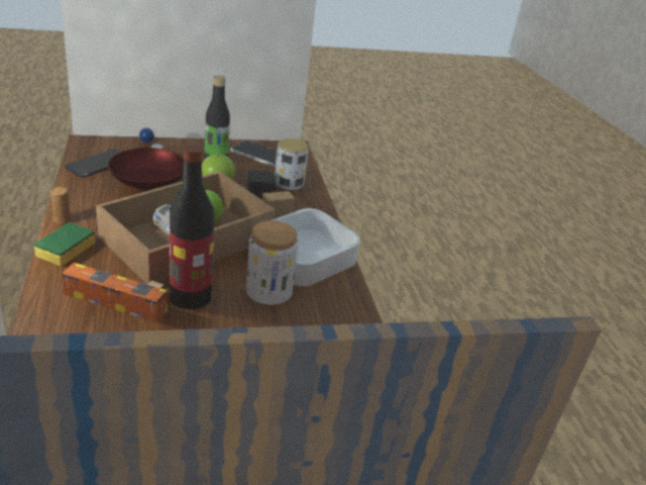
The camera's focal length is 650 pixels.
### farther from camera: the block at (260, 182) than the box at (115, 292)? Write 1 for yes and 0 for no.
1

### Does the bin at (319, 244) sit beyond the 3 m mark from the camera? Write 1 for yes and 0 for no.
0

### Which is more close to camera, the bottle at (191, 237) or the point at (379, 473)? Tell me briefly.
The point at (379, 473) is closest.

